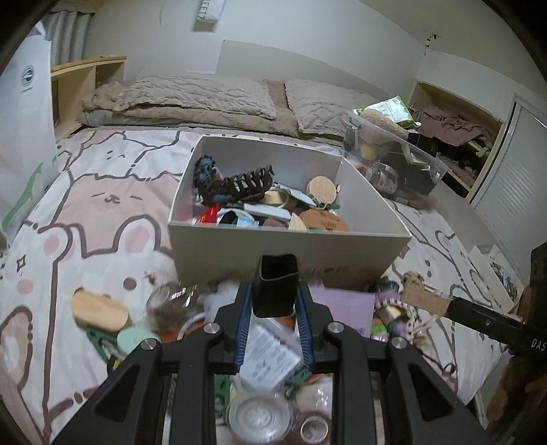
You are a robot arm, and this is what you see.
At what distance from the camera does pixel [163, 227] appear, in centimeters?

32.3 cm.

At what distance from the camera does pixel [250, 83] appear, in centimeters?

83.1 cm.

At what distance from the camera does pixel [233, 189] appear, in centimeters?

35.5 cm.

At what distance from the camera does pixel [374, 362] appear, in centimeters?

6.2 cm.

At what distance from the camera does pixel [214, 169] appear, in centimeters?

33.6 cm.

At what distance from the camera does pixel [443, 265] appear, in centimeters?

41.5 cm.

